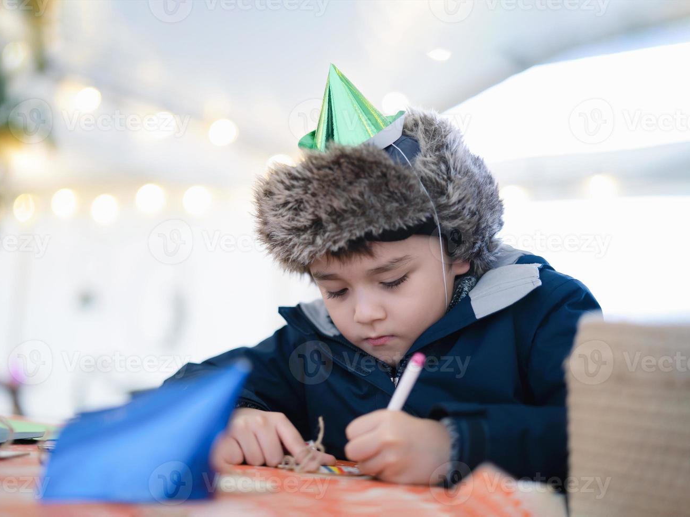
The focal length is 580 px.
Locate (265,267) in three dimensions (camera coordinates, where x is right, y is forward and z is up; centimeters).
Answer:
(-39, 283, -4)

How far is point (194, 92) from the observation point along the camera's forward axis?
2395 mm

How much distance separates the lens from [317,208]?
0.87 m

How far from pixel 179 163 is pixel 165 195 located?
0.20 meters

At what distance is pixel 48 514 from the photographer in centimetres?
37

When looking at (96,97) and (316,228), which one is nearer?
(316,228)

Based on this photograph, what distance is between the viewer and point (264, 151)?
8.84 feet

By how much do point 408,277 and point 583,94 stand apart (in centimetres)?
144

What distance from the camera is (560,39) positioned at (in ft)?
6.22

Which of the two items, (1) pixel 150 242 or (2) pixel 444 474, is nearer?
(2) pixel 444 474

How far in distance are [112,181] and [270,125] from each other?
2.85 feet

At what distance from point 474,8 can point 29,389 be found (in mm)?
2433

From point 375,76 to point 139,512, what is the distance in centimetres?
198

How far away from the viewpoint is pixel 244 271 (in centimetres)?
283

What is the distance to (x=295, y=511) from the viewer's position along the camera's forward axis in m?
0.42

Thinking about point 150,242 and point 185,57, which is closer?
point 185,57

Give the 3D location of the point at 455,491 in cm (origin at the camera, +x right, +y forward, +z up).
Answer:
(10, 52, -21)

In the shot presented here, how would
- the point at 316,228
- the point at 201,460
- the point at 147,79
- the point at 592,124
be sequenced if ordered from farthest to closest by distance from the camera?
the point at 147,79 > the point at 592,124 > the point at 316,228 > the point at 201,460

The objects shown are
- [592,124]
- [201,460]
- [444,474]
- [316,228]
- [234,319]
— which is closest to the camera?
[201,460]

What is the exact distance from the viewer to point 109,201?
2832mm

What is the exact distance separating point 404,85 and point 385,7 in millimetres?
390

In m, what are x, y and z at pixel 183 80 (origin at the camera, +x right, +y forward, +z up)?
(-0.65, 2.33, 0.71)

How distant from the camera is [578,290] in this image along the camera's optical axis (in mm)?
902
